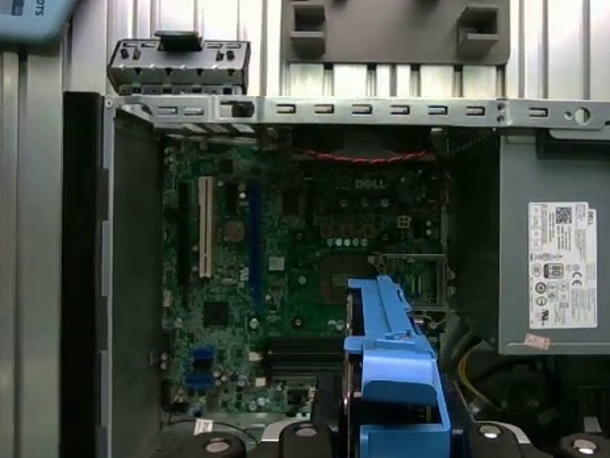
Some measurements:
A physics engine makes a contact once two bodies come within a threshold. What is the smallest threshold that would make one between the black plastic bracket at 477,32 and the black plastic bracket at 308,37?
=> about 12 cm
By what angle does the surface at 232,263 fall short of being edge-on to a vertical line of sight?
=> about 87°
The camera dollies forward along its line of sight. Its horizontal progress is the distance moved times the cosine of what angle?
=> about 85°
